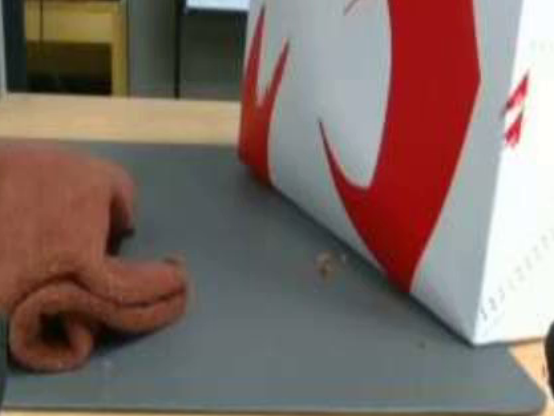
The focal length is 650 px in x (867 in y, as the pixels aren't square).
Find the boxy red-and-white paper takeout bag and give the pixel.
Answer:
(510,65)

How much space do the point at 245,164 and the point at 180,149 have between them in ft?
0.275

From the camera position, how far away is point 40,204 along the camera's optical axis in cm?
26.8

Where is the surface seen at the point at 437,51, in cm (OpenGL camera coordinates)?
(7.1, 5.2, -30.9)

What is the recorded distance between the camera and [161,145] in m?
0.581

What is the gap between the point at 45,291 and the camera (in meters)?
0.240

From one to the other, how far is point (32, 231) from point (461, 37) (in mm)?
194

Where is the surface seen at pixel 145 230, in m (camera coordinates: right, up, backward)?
(-0.082, -0.011, -0.391)

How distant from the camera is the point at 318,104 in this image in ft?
1.326

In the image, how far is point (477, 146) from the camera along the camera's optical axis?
290 millimetres

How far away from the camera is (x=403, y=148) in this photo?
332mm

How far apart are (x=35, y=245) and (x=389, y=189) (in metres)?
0.179

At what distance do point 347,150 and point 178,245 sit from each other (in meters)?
0.105

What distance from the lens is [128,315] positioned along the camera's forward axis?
263 millimetres

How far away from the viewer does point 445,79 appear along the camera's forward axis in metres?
0.306
